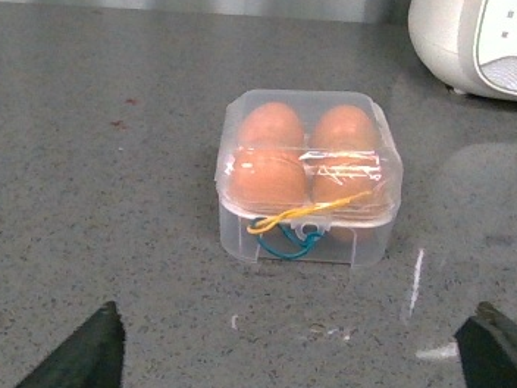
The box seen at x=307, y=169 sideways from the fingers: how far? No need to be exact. 3 cm right.
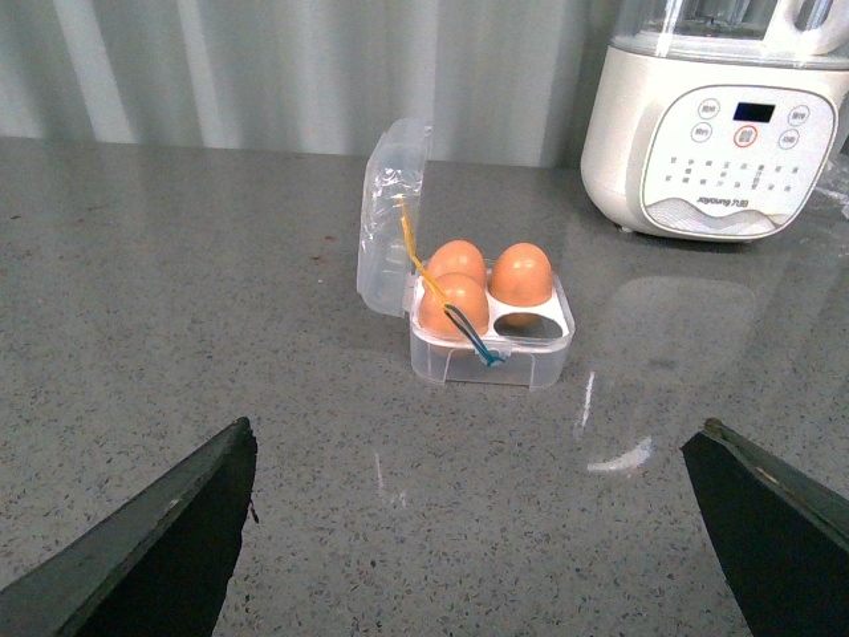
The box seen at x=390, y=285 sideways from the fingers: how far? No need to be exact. 3 cm left.
